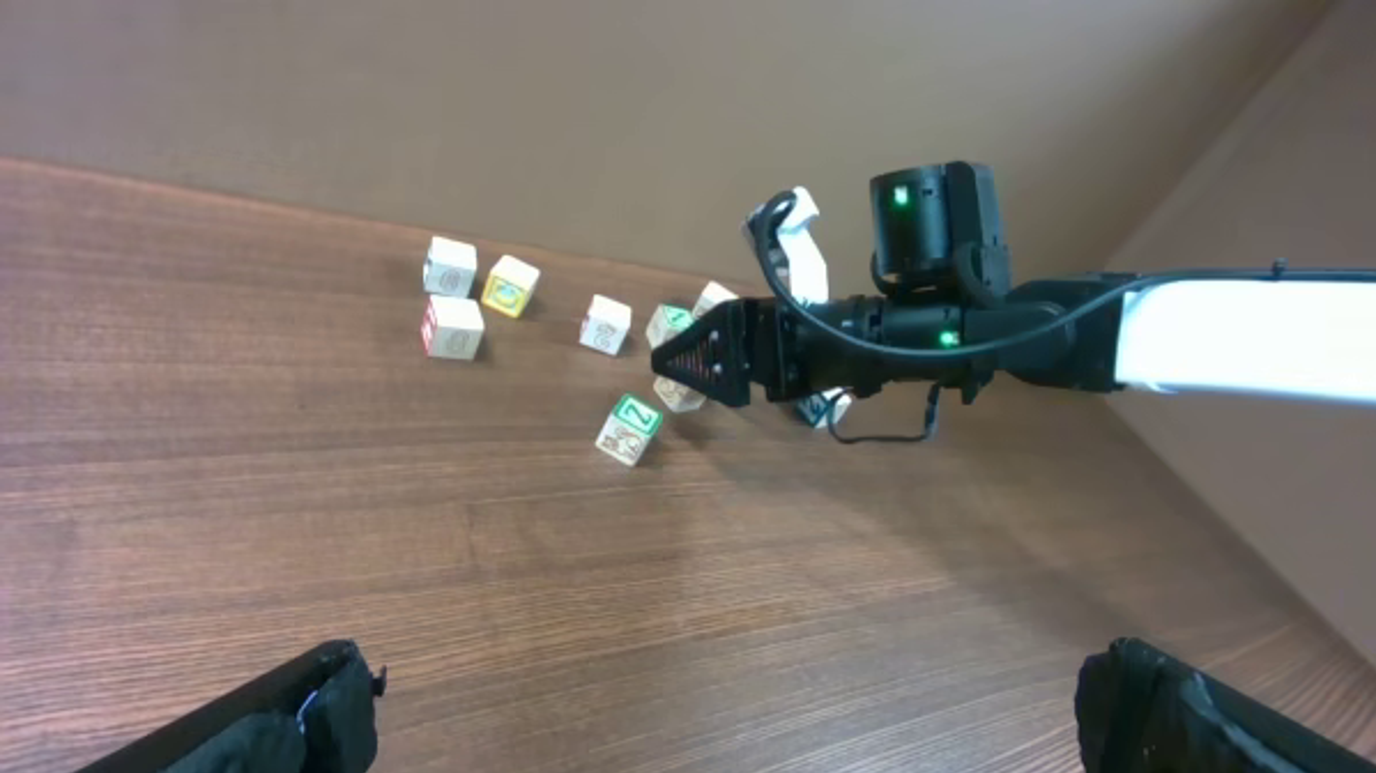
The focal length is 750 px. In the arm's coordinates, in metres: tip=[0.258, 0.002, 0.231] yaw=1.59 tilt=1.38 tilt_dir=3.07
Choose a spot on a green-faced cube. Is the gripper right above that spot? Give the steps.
Green-faced cube: at (631, 426)
Where the gripper would land: below the picture
Offset right in the picture ≈ 0.034 m
Offset up in the picture ≈ 0.322 m
Picture right, in the arm's axes = (cos(yaw), sin(yaw)) = (cos(1.59), sin(1.59)) = (-0.019, 1.000)
Picture up, in the arm's axes = (-sin(yaw), cos(yaw)) = (-1.000, -0.019)
Move = offset right × picture right + offset up × picture up = 0.034 × (-0.019, 1.000) + 0.322 × (-1.000, -0.019) = (-0.323, 0.028) m
Goal = tip + move = (0.258, 0.002) + (-0.323, 0.028) = (-0.065, 0.030) m
Distance to move = √((-0.323)² + 0.028²) = 0.324 m
Lined up (within 0.02 m)? 0.324 ≥ 0.02, so no
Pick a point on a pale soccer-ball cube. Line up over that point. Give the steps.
Pale soccer-ball cube: at (452, 325)
Where the gripper would land: below the picture
Offset right in the picture ≈ -0.092 m
Offset up in the picture ≈ 0.354 m
Picture right, in the arm's axes = (cos(yaw), sin(yaw)) = (cos(1.59), sin(1.59)) = (-0.019, 1.000)
Picture up, in the arm's axes = (-sin(yaw), cos(yaw)) = (-1.000, -0.019)
Move = offset right × picture right + offset up × picture up = -0.092 × (-0.019, 1.000) + 0.354 × (-1.000, -0.019) = (-0.352, -0.099) m
Goal = tip + move = (0.258, 0.002) + (-0.352, -0.099) = (-0.094, -0.097) m
Distance to move = √((-0.352)² + (-0.099)²) = 0.366 m
Already lined up (within 0.02 m)? 0.366 ≥ 0.02, so no
